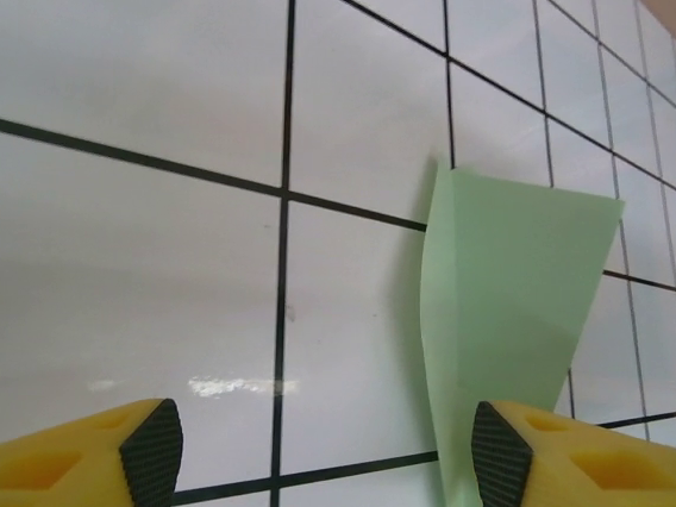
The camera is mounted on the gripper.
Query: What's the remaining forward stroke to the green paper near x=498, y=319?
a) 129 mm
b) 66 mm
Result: a) 129 mm
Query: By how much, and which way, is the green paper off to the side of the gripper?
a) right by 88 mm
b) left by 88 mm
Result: a) right by 88 mm
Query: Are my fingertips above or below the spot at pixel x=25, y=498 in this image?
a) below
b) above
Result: b) above
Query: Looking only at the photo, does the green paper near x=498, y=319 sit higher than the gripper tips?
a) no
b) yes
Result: b) yes
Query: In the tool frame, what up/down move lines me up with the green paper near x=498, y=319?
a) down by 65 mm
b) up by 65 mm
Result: a) down by 65 mm
